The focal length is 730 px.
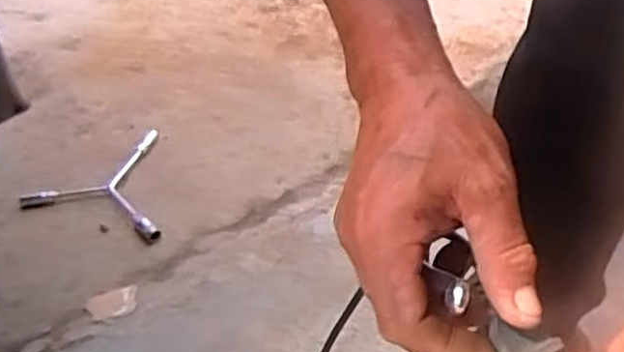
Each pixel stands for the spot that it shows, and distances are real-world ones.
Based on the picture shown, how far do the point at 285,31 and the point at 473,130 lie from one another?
122.3 centimetres

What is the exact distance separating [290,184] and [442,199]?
866mm

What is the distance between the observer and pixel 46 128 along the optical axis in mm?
1260

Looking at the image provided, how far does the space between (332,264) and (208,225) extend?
8.71 inches

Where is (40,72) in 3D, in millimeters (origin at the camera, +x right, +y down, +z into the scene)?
(-503, -192, 1359)

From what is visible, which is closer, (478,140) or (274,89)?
(478,140)

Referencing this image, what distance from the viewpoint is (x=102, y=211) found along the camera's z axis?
1.132 meters

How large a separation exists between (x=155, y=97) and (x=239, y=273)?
0.445m

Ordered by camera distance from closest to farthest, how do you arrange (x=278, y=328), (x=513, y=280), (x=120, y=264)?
(x=513, y=280) < (x=278, y=328) < (x=120, y=264)

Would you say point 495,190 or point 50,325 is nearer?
point 495,190

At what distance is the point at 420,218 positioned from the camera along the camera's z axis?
12.30 inches

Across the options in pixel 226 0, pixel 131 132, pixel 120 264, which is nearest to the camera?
pixel 120 264

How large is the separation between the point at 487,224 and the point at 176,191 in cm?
89.4

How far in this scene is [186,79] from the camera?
4.415ft

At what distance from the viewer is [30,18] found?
152.4 centimetres

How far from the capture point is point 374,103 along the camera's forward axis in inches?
13.54

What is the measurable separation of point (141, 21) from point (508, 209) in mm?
1338

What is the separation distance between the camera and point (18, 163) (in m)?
1.189

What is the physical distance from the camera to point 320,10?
1528 mm

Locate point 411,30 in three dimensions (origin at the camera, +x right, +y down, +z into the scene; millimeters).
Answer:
(46, -68, 340)

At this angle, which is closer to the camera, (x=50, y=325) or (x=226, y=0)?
(x=50, y=325)

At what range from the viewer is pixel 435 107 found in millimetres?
325

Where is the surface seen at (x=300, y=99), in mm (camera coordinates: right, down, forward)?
(-21, -144, 1361)
